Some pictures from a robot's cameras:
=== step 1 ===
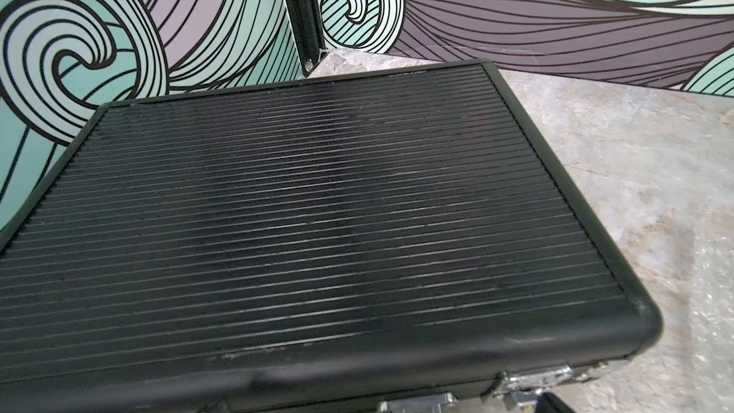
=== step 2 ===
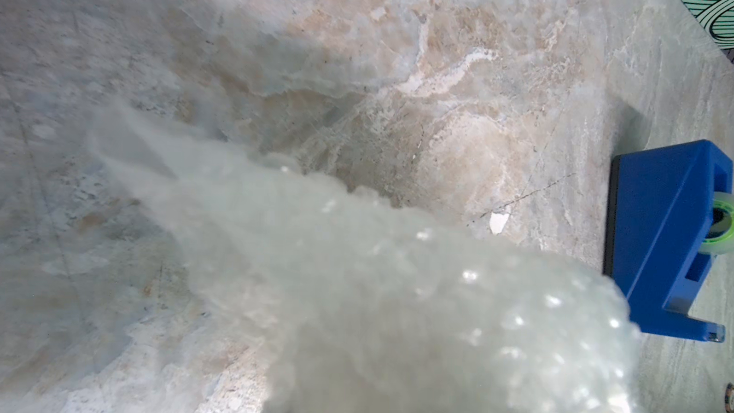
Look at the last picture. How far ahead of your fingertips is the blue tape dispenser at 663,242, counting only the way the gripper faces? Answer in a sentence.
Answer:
Moving straight along its axis, the tool tip reaches the level of the blue tape dispenser at 663,242 after 16.1 centimeters.
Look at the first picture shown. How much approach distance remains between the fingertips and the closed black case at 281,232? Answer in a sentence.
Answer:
The axial distance from the jaws to the closed black case at 281,232 is 7.6 centimeters.
